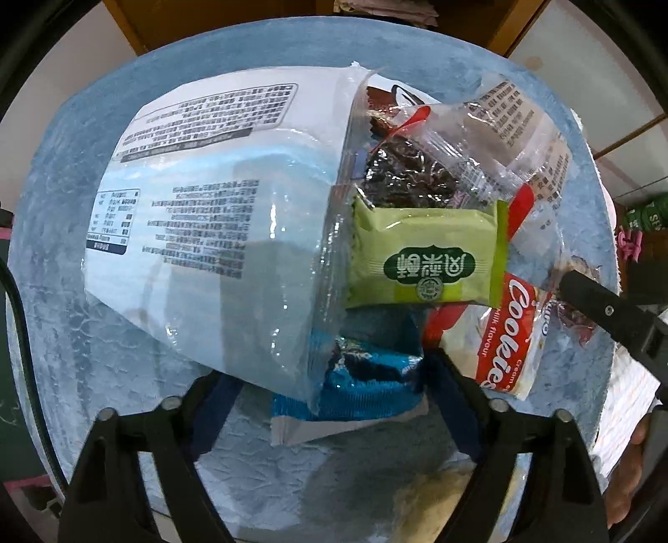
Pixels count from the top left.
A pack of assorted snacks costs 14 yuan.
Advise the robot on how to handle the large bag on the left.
Grip it gently by an edge so the thin plastic doesn't tear or crush what's inside.
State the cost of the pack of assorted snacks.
The pack of assorted snacks costs 14 yuan.
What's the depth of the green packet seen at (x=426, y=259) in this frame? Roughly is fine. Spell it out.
seven centimetres
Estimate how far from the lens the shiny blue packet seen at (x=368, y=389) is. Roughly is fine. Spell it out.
eight centimetres
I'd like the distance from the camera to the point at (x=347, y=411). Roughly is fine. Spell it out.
eight centimetres
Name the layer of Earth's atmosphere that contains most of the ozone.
The stratosphere
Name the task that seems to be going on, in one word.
Grasping
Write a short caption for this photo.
Snack packets on a round blue surface
